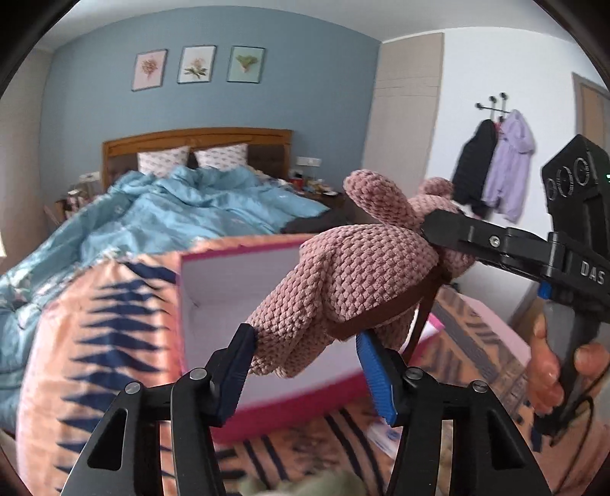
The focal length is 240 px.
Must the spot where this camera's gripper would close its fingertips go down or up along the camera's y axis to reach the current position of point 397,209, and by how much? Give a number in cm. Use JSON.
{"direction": "up", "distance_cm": 6.4}

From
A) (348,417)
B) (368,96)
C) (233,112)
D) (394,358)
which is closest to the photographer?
(394,358)

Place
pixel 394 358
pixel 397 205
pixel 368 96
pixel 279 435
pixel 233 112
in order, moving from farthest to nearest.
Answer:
pixel 368 96 > pixel 233 112 > pixel 279 435 > pixel 397 205 > pixel 394 358

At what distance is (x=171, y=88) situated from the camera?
4.317ft

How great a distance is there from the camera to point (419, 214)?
11.6 cm

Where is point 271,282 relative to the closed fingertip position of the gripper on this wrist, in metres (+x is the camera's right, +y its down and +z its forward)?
(-0.062, -0.012, 0.279)

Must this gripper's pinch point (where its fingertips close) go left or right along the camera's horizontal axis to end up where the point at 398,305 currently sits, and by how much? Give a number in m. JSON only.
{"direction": "right", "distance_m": 0.042}

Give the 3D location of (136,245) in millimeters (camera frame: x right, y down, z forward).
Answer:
(-596, -86, 663)

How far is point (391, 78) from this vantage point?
1635mm

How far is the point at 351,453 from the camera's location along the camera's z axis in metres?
0.211

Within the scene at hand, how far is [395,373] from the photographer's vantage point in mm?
74

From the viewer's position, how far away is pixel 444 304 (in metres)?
0.473

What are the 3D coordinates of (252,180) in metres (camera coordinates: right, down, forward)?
(-0.385, -0.626, 1.542)

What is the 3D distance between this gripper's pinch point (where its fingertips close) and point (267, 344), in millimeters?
32

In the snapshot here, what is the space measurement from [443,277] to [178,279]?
0.286 meters

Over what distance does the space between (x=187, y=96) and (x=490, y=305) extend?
290.5 cm

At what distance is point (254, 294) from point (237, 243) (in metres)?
0.176

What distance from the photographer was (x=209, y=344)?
311mm

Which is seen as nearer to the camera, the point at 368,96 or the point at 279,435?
the point at 279,435

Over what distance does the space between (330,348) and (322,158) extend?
2.245 metres

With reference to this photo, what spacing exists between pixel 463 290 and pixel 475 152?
1016mm

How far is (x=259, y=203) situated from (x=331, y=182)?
1508mm

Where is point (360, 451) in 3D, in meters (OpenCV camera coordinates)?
(0.065, 0.217, 0.214)

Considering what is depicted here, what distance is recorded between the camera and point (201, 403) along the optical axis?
0.205ft

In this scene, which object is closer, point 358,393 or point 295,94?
point 358,393

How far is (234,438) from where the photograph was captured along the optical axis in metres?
0.200

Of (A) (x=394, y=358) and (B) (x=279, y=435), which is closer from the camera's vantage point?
(A) (x=394, y=358)
